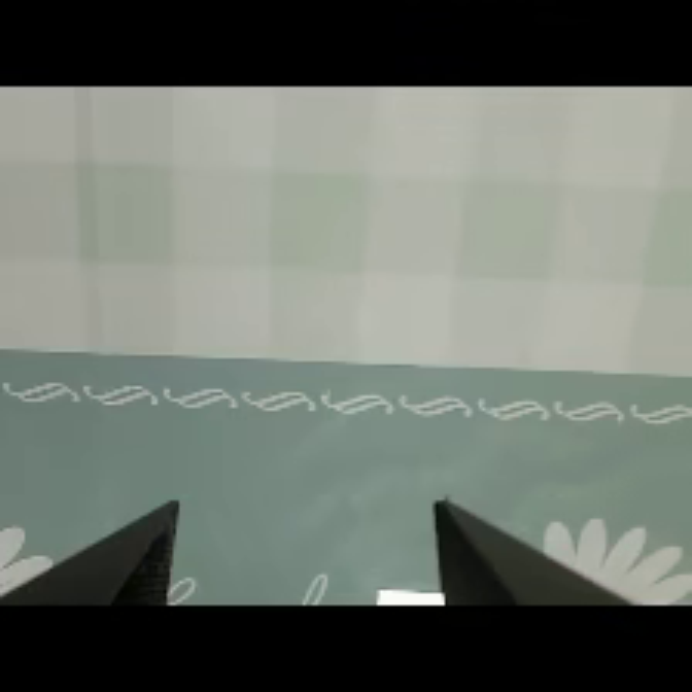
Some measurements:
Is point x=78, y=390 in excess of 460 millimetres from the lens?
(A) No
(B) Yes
A
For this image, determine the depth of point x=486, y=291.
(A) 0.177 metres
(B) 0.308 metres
B
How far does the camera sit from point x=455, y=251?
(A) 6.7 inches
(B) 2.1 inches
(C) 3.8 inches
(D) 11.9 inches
D
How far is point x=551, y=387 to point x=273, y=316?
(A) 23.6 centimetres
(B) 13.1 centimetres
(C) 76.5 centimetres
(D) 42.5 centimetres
B
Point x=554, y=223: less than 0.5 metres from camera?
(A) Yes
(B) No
A
